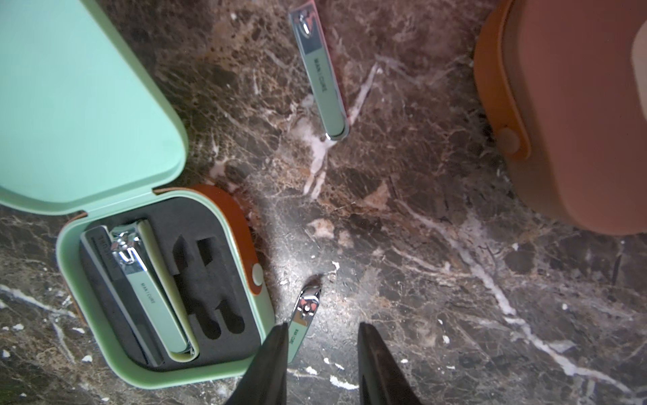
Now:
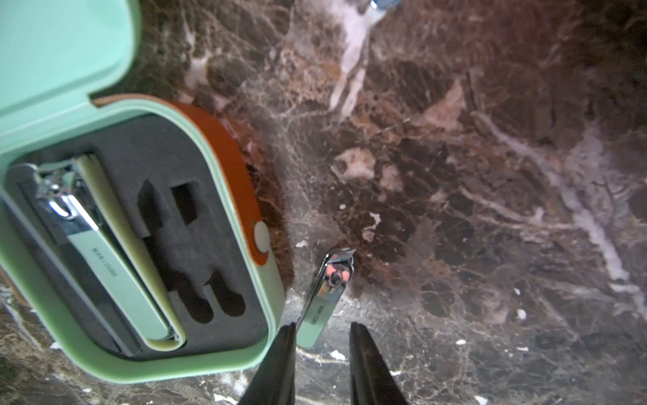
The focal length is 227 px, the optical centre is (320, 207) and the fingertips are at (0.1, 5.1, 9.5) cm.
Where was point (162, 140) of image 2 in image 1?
[193, 211]
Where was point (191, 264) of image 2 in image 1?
[206, 293]
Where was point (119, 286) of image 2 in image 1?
[155, 310]
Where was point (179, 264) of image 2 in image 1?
[197, 294]
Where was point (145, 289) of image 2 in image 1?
[173, 312]
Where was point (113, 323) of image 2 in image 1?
[146, 339]
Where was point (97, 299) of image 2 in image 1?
[136, 321]
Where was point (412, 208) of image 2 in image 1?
[361, 259]
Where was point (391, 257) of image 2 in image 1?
[348, 293]
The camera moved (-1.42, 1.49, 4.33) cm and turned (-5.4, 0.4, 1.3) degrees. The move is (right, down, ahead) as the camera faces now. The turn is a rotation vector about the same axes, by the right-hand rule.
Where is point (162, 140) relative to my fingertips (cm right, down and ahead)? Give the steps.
Match in image 1: (193, 211)
Lens distortion: small, but non-square pixels can throw off triangulation
Estimated depth ≈ 7.9 cm
Right of the camera ≈ -5.6 cm
Down from the camera ≈ -2.2 cm
Offset = (right, down, depth) - fingertips = (-5.6, -2.2, 7.9) - (0.1, 5.1, 9.5) = (-5.7, -7.3, -1.6) cm
Would closing now pinch that exact spot? no
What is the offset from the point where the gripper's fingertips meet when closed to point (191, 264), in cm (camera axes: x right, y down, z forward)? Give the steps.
Match in image 1: (206, 293)
Lens distortion: small
Corrected for the turn = (206, 293) rotated by (5.4, -0.4, -1.3) degrees = (209, 272)
Disparity in x = 209 - 191 = 18 px
Pixels from centre = 209 - 320 = -111 px
Depth = (focal length * move right - pixels from centre * move ahead) / disparity = (227 * (-1.42) - (-111) * 4.33) / 18 = (-322.34 - (-480.63)) / 18 = 158.29 / 18 = 8.8 cm
Right of the camera ≈ -5.0 cm
Down from the camera ≈ 2.0 cm
Offset = (right, down, depth) - fingertips = (-5.0, 2.0, 8.8) - (0.1, 5.1, 9.5) = (-5.1, -3.1, -0.7) cm
Would closing now pinch that exact spot? no
